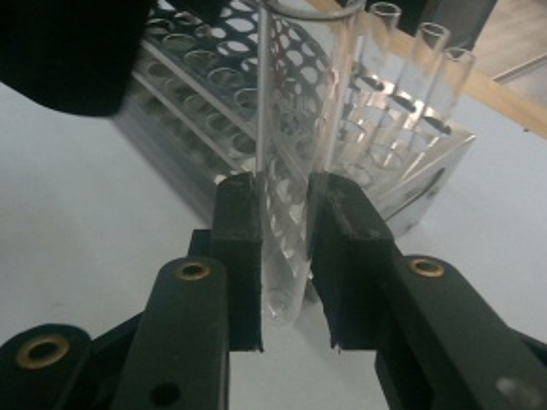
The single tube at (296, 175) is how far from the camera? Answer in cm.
8.0 centimeters or so.
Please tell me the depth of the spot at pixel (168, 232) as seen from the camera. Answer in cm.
I'd say 24.0 centimeters.
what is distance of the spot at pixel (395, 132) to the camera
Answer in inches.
Its depth is about 8.4 inches.
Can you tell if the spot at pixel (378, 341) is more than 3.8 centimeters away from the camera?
Yes.
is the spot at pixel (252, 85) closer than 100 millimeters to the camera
No.
